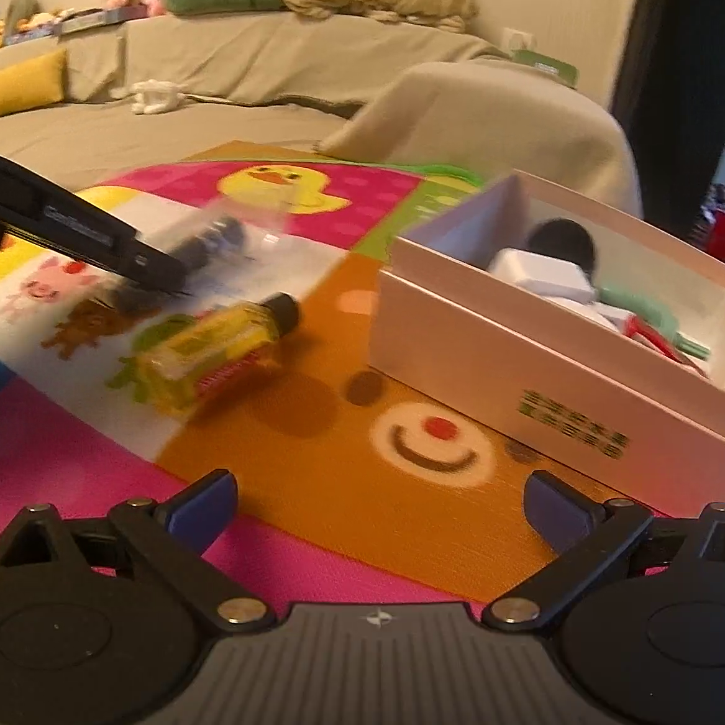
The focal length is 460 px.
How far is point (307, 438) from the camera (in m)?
0.179
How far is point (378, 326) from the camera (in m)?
0.203
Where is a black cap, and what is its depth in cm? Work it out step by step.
Position in the image: (284, 309)
Opposite edges: (274, 296), (294, 328)
Size in pixels = sqrt((294 - 274)**2 + (328 - 296)**2) = 38 px
True size ~ 1.8 cm
Depth = focal length * true size / size in pixels = 460 * 1.8 / 38 = 21.8 cm
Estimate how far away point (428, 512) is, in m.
0.162
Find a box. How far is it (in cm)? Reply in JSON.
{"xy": [681, 440], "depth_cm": 15.2}
